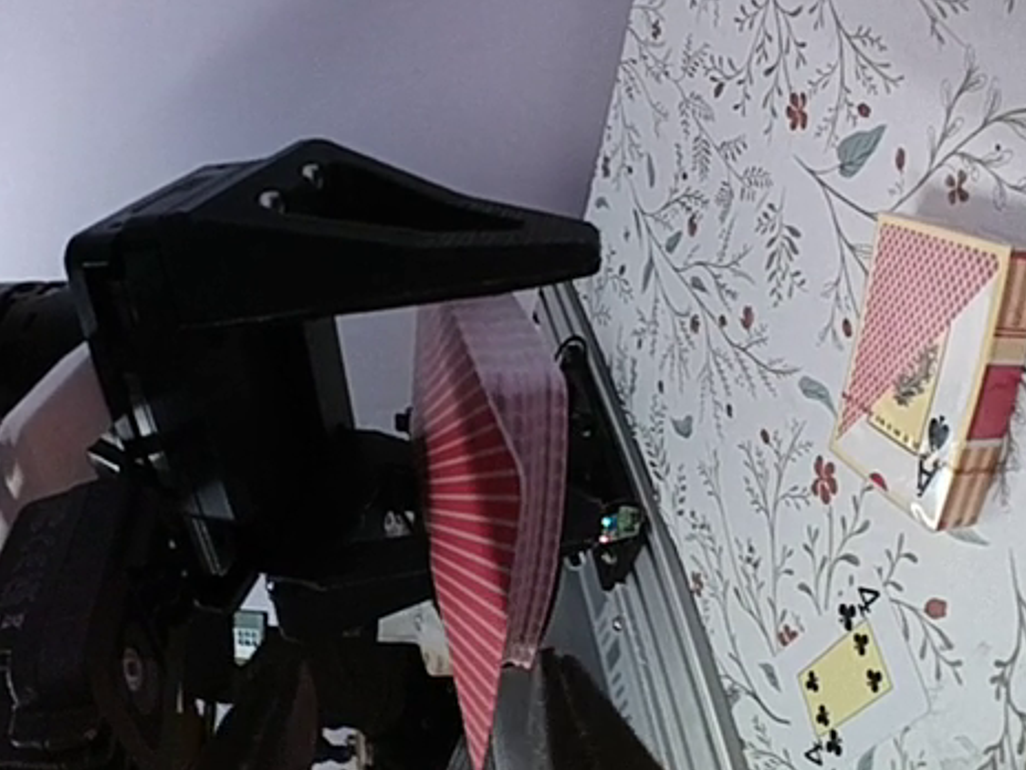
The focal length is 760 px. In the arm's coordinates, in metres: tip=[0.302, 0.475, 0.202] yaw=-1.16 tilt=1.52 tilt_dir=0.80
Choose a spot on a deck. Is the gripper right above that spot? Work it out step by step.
Deck: at (938, 359)
Where the gripper would land: (419, 692)
Offset right in the picture ≈ -0.031 m, after correcting for the viewing angle (in raw pixels, the point is right of the landing spot)
Offset up in the picture ≈ 0.092 m
Picture right, in the arm's axes = (cos(yaw), sin(yaw)) = (cos(-1.16), sin(-1.16)) = (0.399, -0.917)
Picture up, in the arm's axes = (-sin(yaw), cos(yaw)) = (0.917, 0.399)
Move = offset right × picture right + offset up × picture up = -0.031 × (0.399, -0.917) + 0.092 × (0.917, 0.399) = (0.072, 0.065) m
New position = tip + move = (0.302, 0.475) + (0.072, 0.065) = (0.374, 0.540) m
Distance to move = √(0.072² + 0.065²) = 0.097 m
Lined up (within 0.02 m)? 0.097 ≥ 0.02, so no
